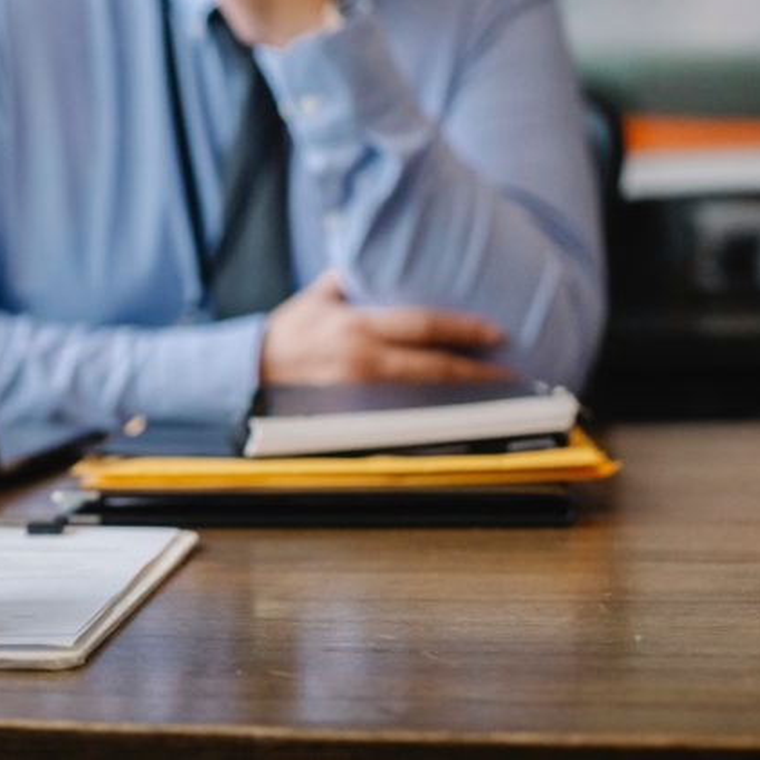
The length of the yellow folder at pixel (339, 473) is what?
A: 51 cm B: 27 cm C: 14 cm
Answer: B: 27 cm
